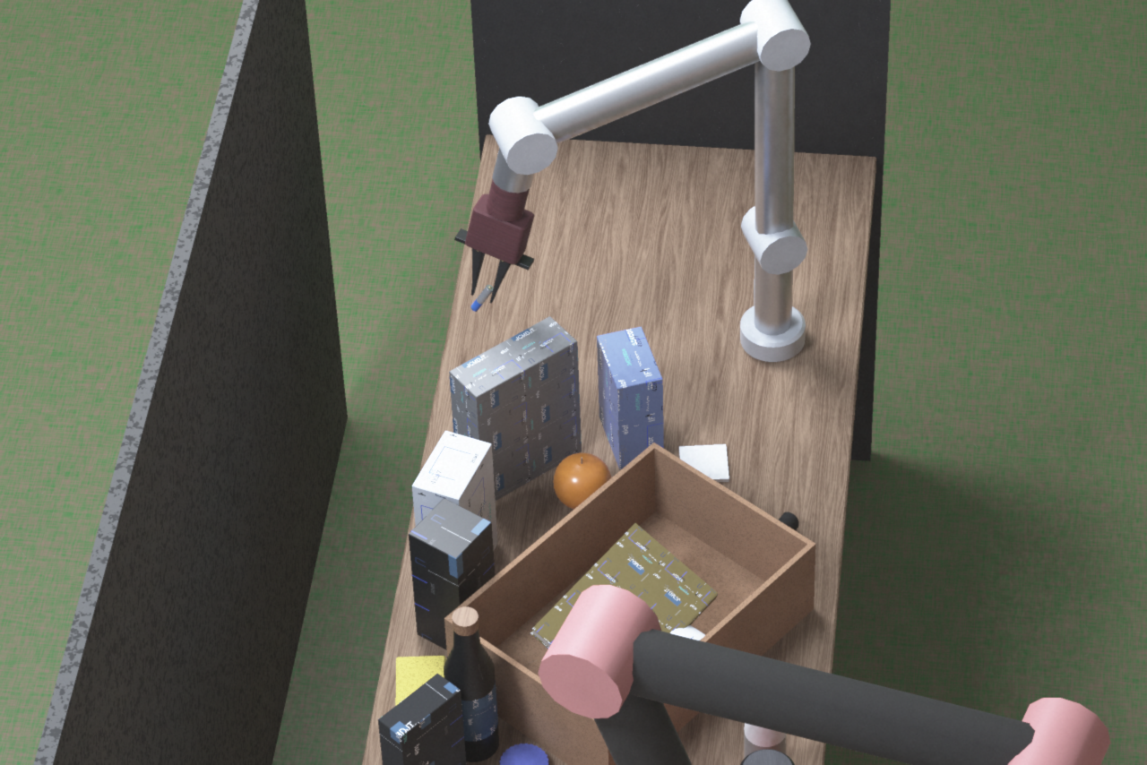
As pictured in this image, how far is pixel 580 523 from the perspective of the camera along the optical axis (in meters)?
4.581

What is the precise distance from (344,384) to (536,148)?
1.333 meters

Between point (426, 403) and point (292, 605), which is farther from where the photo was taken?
point (426, 403)

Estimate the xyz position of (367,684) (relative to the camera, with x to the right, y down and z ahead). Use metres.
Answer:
(-0.294, 0.433, 5.337)

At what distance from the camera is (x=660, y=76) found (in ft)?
14.801

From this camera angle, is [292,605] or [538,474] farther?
[292,605]

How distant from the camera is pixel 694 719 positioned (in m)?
4.485

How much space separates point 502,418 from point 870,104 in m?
0.799

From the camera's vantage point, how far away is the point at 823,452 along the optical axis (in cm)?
478.6

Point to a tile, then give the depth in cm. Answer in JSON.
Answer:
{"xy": [707, 460], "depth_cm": 477.4}

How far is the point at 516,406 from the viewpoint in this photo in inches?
183.19

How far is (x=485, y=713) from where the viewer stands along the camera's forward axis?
14.406 feet

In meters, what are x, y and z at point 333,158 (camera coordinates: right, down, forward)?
(-0.393, -0.368, 6.124)

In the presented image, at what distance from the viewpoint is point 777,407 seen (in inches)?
190.76

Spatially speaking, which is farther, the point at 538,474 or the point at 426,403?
the point at 426,403

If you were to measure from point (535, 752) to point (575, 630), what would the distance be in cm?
49.8

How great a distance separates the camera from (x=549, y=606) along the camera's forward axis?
4612 millimetres

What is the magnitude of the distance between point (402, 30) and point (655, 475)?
1863 mm
